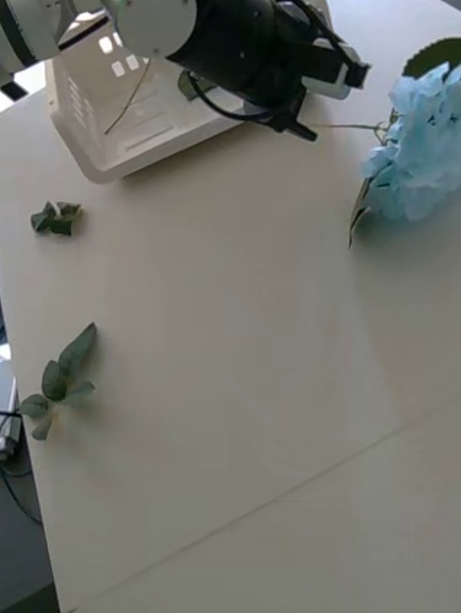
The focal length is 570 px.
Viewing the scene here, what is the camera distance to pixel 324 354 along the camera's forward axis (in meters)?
0.542

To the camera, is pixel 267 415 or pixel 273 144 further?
pixel 273 144

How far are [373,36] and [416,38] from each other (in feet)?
0.209

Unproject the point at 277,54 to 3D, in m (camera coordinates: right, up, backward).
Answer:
(0.043, 0.228, -0.526)

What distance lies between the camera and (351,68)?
50.7 centimetres

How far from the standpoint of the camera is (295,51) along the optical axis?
522 mm

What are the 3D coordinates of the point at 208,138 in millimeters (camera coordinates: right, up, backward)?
(-30, 230, -799)

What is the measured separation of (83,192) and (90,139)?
75mm

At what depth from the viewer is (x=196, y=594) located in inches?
17.66

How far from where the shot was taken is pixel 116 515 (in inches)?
20.20

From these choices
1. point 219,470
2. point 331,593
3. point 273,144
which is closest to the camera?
point 331,593

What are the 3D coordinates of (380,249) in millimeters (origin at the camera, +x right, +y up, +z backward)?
(156, 58, -593)

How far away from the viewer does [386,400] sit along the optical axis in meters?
0.494

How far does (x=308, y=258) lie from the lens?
61.8 cm

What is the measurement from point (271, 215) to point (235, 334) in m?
0.164

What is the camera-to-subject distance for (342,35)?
2.766ft

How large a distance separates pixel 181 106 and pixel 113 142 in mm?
113

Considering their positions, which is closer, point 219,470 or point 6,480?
point 219,470

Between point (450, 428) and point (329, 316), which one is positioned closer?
point (450, 428)

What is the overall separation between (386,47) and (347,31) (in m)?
0.080

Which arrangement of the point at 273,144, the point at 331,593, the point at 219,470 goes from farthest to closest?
the point at 273,144
the point at 219,470
the point at 331,593

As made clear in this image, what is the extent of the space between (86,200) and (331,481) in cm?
53.1

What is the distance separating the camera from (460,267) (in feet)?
1.803
